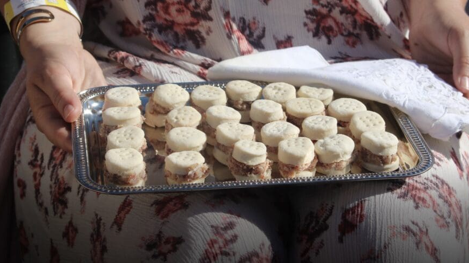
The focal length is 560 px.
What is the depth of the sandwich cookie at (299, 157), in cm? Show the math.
Edge pixels: (297, 137), (297, 178)
True size ≈ 5.7 cm
Size in the image = 178 - 137 = 41 px
Depth = focal length × true size / size in the image = 560 × 5.7 / 41 = 77.9 cm
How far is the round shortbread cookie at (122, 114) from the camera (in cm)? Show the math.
Edge pixels: (101, 116), (142, 116)
True size ≈ 6.3 cm
Size in the image = 142 - 101 = 41 px
Depth = focal length × true size / size in the image = 560 × 6.3 / 41 = 86.0 cm
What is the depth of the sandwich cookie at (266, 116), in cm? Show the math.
Edge pixels: (260, 99), (260, 140)
True size ≈ 6.7 cm
Size in the image = 140 - 99 = 41 px
Depth = focal length × true size / size in the image = 560 × 6.7 / 41 = 91.5 cm
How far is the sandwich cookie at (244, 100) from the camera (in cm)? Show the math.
Edge pixels: (244, 80), (244, 123)
True size ≈ 7.3 cm
Size in the image = 123 - 80 = 43 px
Depth = focal length × true size / size in the image = 560 × 7.3 / 43 = 95.1 cm
